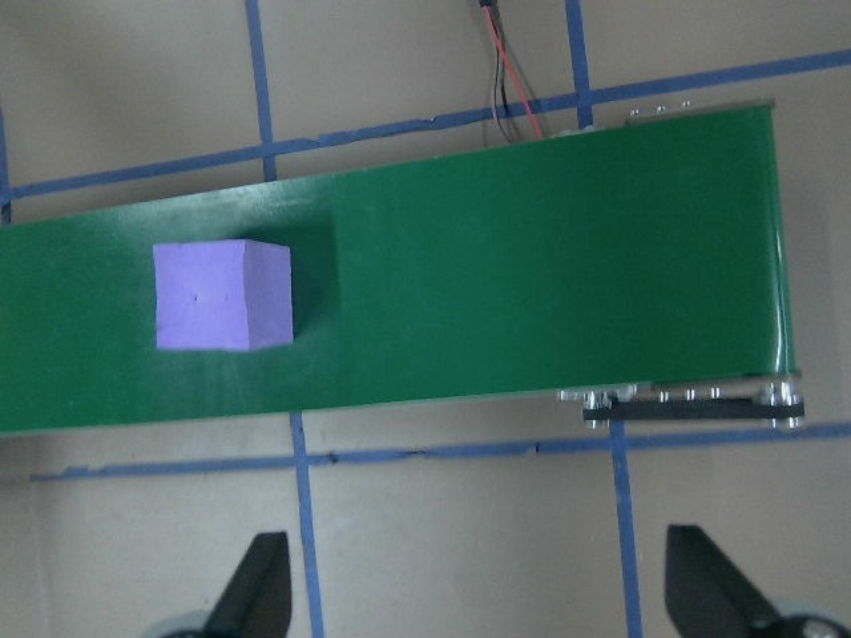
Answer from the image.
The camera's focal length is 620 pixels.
The purple block — how wide is it in reality (centimetres)? Tell me briefly. Around 8.0 cm across.
How far into the scene is the purple block, counting from the camera (centimetres)? Tell me briefly. Somewhere near 36.8 cm.
